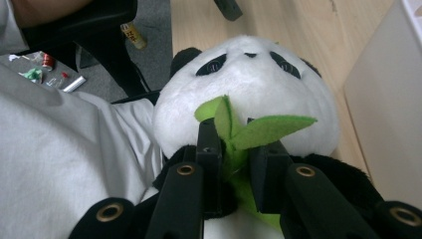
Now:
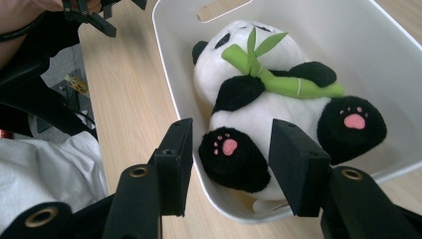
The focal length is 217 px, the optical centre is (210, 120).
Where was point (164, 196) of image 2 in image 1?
on the gripper
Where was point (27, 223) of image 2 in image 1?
on the gripper
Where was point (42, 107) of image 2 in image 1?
[107, 58]
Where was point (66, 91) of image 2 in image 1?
hidden
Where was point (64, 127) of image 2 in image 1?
[119, 84]
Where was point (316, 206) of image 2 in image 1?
on the gripper
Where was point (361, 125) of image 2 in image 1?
out of view
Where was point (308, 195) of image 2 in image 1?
on the gripper
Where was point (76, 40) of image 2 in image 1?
out of view
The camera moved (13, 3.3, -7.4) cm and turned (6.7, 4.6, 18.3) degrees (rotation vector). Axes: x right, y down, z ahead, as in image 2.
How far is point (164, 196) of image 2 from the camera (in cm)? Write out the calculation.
Match in image 1: it moves with the camera, so can't triangulate
Depth ≈ 7.5 cm
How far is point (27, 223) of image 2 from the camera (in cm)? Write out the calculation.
Match in image 1: it moves with the camera, so can't triangulate
Depth ≈ 5.1 cm
